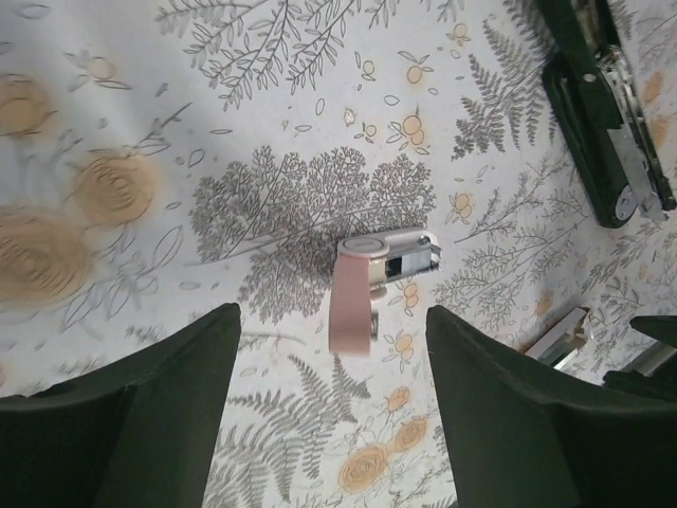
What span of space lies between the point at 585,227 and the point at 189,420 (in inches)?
12.39

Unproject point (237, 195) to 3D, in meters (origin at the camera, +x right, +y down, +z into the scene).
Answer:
(-0.046, -0.029, 0.183)

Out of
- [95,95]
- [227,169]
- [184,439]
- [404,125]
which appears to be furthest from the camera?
[404,125]

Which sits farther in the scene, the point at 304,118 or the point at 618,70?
the point at 618,70

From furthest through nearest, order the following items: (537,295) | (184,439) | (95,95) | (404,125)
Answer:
(537,295) > (404,125) > (95,95) > (184,439)

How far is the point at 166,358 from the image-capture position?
0.092 m

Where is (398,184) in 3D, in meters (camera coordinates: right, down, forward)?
(0.031, -0.040, 0.220)

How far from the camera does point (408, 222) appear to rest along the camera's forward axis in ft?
0.764

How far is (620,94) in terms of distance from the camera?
22.9 cm

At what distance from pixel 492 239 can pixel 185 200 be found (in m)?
0.190

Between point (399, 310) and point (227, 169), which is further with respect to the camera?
point (399, 310)

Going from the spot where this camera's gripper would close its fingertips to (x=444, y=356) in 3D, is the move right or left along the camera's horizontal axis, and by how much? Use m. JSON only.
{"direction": "right", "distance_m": 0.035}

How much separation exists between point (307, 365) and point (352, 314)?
0.302 feet

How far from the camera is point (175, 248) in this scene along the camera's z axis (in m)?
0.178

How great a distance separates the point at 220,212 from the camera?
182mm

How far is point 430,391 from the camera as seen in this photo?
29.2 cm

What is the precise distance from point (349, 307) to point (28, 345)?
0.430ft

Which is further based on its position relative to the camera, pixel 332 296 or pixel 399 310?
pixel 399 310

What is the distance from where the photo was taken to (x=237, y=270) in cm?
19.5

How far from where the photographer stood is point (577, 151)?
27.0 cm

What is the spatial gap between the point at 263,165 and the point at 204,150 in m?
0.026

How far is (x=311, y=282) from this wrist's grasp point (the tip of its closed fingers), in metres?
0.068

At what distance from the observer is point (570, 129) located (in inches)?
10.21

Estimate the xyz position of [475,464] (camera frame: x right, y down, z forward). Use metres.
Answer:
(0.032, 0.048, 0.096)

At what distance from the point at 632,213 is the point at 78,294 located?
0.369 metres

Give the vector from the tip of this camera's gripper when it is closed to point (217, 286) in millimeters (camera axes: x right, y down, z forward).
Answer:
(-54, -6, 44)

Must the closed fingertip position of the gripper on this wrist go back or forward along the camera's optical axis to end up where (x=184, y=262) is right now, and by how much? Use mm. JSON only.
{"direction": "forward", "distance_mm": 33}
